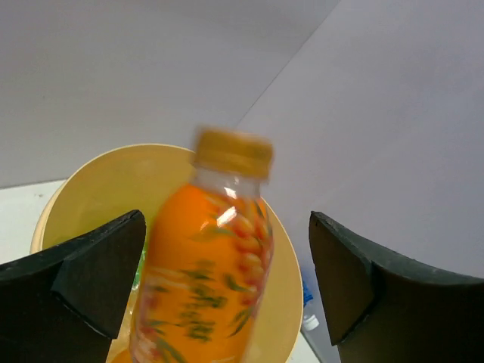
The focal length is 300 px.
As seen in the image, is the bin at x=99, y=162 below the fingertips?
No
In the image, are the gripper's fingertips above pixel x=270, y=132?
No
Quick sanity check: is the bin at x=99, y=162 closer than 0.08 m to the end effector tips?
No
